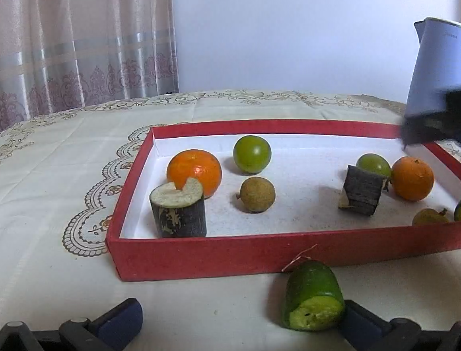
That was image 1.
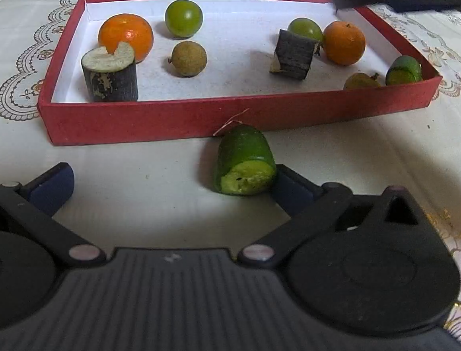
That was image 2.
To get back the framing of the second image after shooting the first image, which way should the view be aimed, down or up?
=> Down.
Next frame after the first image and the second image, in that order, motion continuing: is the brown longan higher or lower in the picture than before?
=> Higher.
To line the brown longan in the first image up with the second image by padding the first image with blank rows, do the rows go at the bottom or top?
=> Bottom.
